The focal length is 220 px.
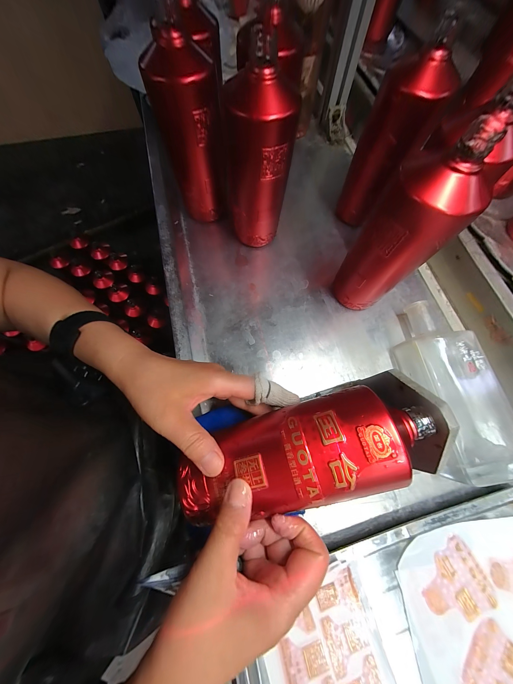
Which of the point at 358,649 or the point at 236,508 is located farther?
the point at 358,649

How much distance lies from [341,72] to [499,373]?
2.127ft

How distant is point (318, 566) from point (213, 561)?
72 millimetres

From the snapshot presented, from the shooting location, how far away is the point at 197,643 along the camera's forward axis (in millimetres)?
125

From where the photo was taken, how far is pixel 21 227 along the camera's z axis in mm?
1314

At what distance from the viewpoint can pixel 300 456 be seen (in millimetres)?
166

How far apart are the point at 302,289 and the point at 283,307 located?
0.048m

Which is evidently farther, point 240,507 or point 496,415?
point 496,415

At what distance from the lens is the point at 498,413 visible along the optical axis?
26.1 centimetres

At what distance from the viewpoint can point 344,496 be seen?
17.3 cm

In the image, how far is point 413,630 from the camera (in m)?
0.230

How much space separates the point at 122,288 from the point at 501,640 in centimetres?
109.8

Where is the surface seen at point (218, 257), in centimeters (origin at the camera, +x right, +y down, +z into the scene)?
(-6.6, -14.6, 38.3)

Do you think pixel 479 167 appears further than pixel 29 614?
Yes

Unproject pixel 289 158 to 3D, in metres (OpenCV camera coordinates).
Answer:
(0.040, -0.225, 0.273)

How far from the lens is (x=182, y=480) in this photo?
18.3cm

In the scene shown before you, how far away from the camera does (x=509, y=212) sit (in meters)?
0.406

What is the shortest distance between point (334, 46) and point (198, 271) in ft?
1.732

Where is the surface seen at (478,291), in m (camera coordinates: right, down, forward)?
(0.355, -0.080, 0.357)

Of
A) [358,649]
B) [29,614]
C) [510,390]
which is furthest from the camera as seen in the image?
[510,390]

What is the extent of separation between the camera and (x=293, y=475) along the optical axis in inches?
6.46

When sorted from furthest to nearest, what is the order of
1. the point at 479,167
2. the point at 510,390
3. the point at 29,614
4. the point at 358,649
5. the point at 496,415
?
the point at 510,390 > the point at 496,415 > the point at 358,649 > the point at 479,167 > the point at 29,614

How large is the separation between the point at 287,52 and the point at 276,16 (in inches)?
2.15
